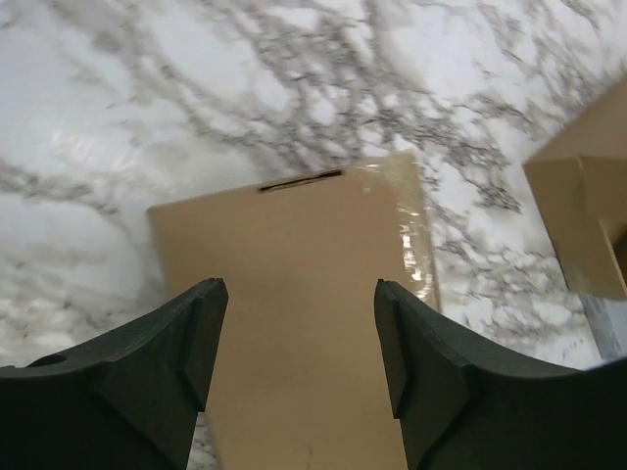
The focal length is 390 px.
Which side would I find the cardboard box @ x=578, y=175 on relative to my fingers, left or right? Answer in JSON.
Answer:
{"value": "right"}
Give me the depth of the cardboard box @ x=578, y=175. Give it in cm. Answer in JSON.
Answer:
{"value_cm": 37.0}
